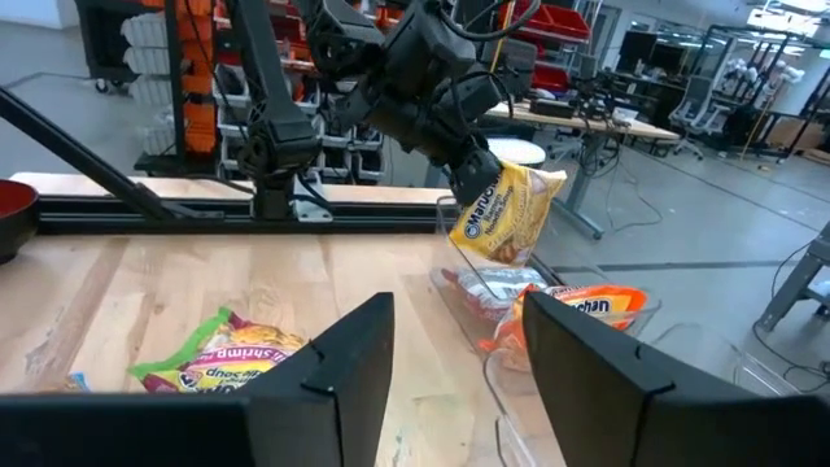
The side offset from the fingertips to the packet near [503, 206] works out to 3.2 inches right.
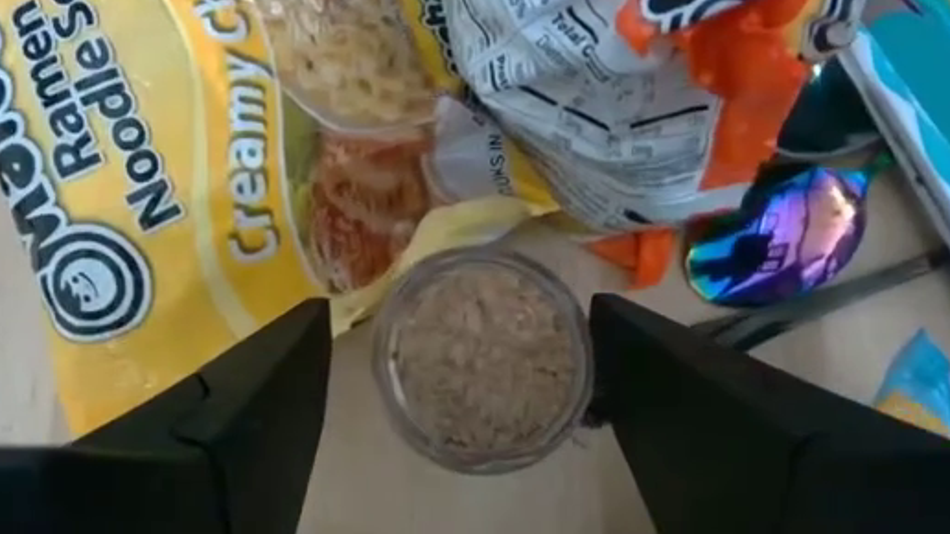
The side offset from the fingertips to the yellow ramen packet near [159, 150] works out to 2.3 inches left.
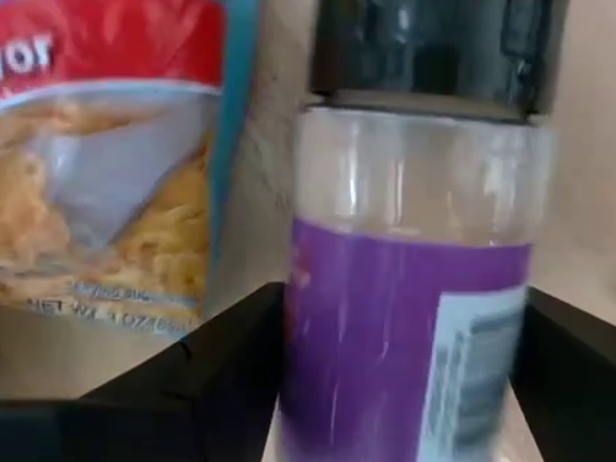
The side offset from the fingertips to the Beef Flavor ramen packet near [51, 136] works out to 2.5 inches left.
